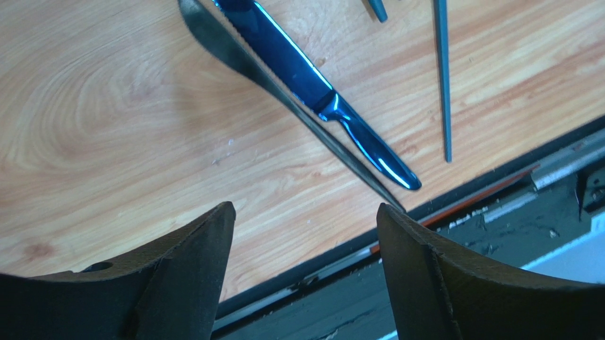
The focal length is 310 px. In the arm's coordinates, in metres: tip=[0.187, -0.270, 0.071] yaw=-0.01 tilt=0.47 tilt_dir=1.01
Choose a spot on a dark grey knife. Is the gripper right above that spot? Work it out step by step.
Dark grey knife: at (213, 36)
Spot straight below the gripper: (281, 157)
Gap right in the picture ≈ -0.034 m
Gap up in the picture ≈ 0.076 m
Picture right, in the arm's axes = (cos(yaw), sin(yaw)) = (cos(-0.01), sin(-0.01)) = (1.000, -0.010)
Picture up, in the arm's axes = (-sin(yaw), cos(yaw)) = (0.010, 1.000)
Move = gap right · picture right + gap up · picture up = -0.034 · (1.000, -0.010) + 0.076 · (0.010, 1.000) = (-0.033, 0.076) m
New position = tip + move = (0.187, -0.270) + (-0.033, 0.076) = (0.154, -0.194) m
Length of the move = √((-0.033)² + 0.076²) = 0.083 m
Lined up (within 0.02 m)? 0.083 ≥ 0.02, so no
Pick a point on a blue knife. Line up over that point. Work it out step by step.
Blue knife: at (261, 32)
Spot straight below the gripper: (281, 157)
Gap right in the picture ≈ -0.009 m
Gap up in the picture ≈ 0.077 m
Picture right, in the arm's axes = (cos(yaw), sin(yaw)) = (cos(-0.01), sin(-0.01)) = (1.000, -0.010)
Picture up, in the arm's axes = (-sin(yaw), cos(yaw)) = (0.010, 1.000)
Move = gap right · picture right + gap up · picture up = -0.009 · (1.000, -0.010) + 0.077 · (0.010, 1.000) = (-0.008, 0.077) m
New position = tip + move = (0.187, -0.270) + (-0.008, 0.077) = (0.179, -0.193) m
Length of the move = √((-0.008)² + 0.077²) = 0.077 m
Lined up already (within 0.02 m)? 0.077 ≥ 0.02, so no
